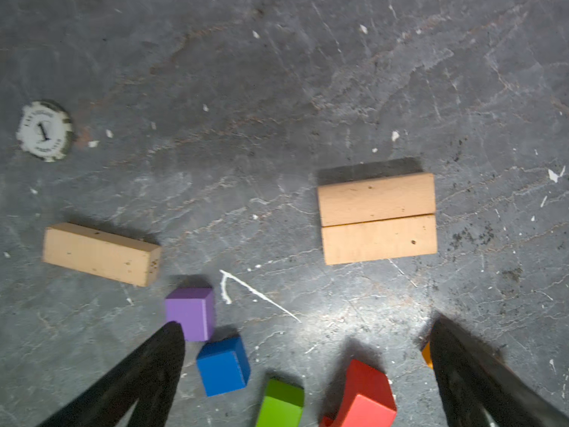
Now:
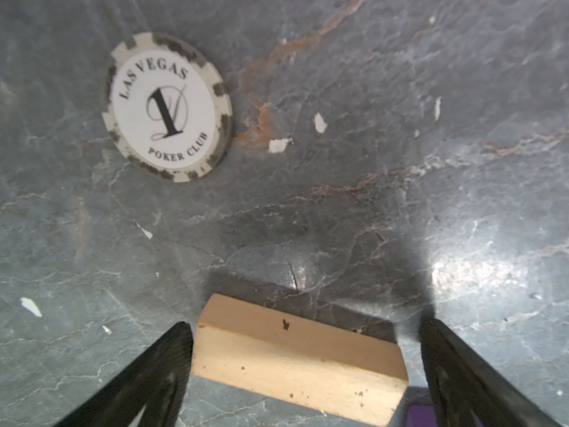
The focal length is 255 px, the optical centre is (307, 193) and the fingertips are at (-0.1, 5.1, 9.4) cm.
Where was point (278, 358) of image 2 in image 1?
[86, 245]
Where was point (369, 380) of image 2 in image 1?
[130, 253]
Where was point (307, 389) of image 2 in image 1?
[102, 264]
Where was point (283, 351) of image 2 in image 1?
[88, 240]
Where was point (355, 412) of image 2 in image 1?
[127, 277]
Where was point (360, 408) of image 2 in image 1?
[129, 273]
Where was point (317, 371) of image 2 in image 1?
[105, 251]
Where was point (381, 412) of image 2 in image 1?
[140, 275]
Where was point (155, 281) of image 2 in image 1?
[36, 219]
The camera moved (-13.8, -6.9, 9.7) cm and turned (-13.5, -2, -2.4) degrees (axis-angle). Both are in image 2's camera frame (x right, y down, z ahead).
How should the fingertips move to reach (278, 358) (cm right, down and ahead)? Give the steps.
In image 1: (86, 245)
Lens distortion: small
With the camera's turn undone = (86, 245) rotated by (13.5, 2, 2.4) degrees = (104, 175)
Parallax in y = 175 − 358 = -183 px
Pixels from centre = 175 − 193 = -18 px
Depth = (focal length × move down − pixels from centre × move ahead) ÷ parallax = (255 × (-6.9) − (-18) × 9.7) ÷ (-183) = (-1759.5 − (-174.6)) ÷ (-183) = -1584.9 ÷ (-183) = 8.7 cm
Right of the camera ≈ -1.0 cm
Down from the camera ≈ 5.2 cm
Offset = (right, down, depth) − fingertips = (-1.0, 5.2, 8.7) − (-0.1, 5.1, 9.4) = (-0.9, 0.1, -0.7) cm
Between the fingers? yes
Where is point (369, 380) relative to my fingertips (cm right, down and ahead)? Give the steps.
In image 1: (130, 253)
Lens distortion: small
With the camera's turn undone = (130, 253) rotated by (13.5, 2, 2.4) degrees = (146, 184)
Parallax in x = 146 − 369 = -223 px
Pixels from centre = 146 − 307 = -161 px
Depth = (focal length × move right − pixels from centre × move ahead) ÷ parallax = (255 × (-13.8) − (-161) × 9.7) ÷ (-223) = (-3519 − (-1561.7)) ÷ (-223) = -1957.3 ÷ (-223) = 8.8 cm
Right of the camera ≈ 2.2 cm
Down from the camera ≈ 6.0 cm
Offset = (right, down, depth) − fingertips = (2.2, 6.0, 8.8) − (-0.1, 5.1, 9.4) = (2.3, 0.9, -0.6) cm
Between the fingers? maybe
